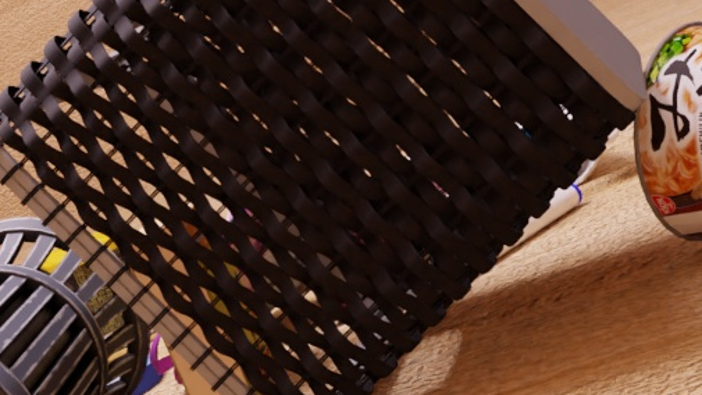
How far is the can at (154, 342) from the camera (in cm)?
119.7
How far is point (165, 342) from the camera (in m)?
0.926
